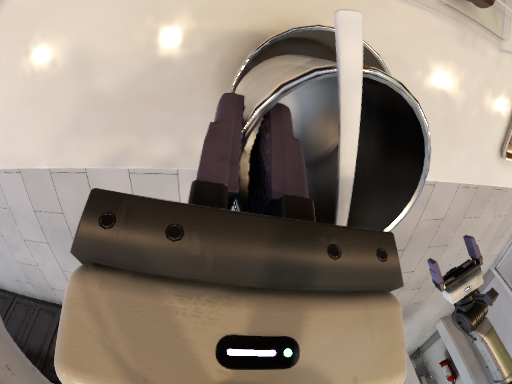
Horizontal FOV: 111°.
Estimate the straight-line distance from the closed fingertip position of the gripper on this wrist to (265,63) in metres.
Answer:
0.075

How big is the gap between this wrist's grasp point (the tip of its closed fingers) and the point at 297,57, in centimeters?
6.7

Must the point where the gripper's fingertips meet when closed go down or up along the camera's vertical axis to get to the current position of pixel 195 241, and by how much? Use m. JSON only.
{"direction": "down", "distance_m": 0.044}

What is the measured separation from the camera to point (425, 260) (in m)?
2.058

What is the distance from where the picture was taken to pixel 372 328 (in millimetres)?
59

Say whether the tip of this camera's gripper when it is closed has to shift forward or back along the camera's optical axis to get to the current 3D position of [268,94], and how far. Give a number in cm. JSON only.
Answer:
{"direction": "back", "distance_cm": 3.1}

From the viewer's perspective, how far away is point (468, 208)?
1.776 meters

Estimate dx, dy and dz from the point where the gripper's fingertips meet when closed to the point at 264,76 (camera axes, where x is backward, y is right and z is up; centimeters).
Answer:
(-0.8, 0.9, 3.1)

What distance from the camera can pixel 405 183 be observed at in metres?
0.137

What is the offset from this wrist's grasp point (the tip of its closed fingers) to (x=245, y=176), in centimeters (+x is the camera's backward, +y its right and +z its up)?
(-4.5, -0.3, -2.2)

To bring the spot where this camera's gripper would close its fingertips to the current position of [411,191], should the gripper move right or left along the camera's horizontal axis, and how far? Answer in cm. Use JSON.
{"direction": "right", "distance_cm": 9.2}

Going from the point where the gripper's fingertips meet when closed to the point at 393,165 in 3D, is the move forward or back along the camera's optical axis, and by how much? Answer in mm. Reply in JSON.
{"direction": "forward", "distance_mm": 23}

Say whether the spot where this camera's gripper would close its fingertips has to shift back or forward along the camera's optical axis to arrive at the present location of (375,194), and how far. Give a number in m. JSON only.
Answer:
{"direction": "forward", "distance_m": 0.033}

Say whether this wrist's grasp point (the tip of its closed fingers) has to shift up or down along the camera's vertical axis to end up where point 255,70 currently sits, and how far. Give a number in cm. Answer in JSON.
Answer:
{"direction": "up", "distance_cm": 5.3}

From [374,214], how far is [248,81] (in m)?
0.117

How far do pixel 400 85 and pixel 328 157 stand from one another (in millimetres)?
133

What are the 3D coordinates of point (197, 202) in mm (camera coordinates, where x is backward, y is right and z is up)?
(-74, -17, -3)

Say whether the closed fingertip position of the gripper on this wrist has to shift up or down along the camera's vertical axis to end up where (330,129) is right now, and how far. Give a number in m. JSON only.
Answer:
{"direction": "up", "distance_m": 0.022}

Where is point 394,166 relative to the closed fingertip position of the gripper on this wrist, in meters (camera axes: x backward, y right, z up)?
(-0.022, 0.091, -0.016)

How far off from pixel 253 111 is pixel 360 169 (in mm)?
117
